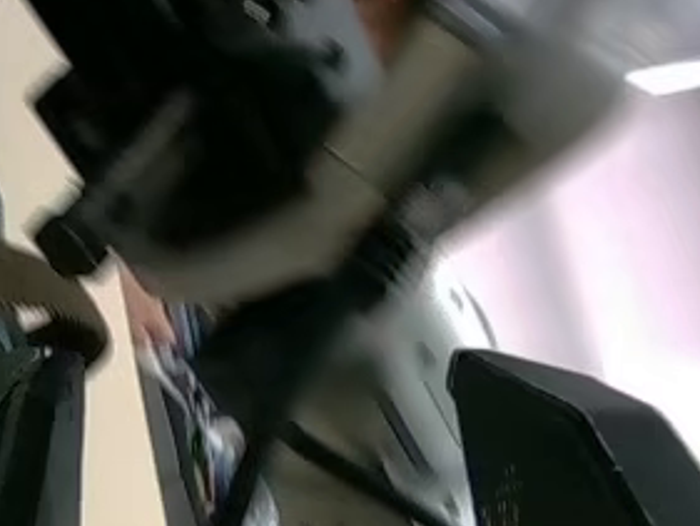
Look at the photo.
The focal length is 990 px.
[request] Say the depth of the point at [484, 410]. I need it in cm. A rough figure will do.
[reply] About 9 cm.
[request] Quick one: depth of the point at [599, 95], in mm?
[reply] About 149 mm.
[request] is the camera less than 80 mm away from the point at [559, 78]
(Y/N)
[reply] N.
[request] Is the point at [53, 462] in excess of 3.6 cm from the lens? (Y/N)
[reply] Y.
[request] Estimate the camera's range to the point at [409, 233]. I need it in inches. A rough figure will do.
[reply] About 7 in.
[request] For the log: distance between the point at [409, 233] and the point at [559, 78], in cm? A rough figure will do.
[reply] About 4 cm.
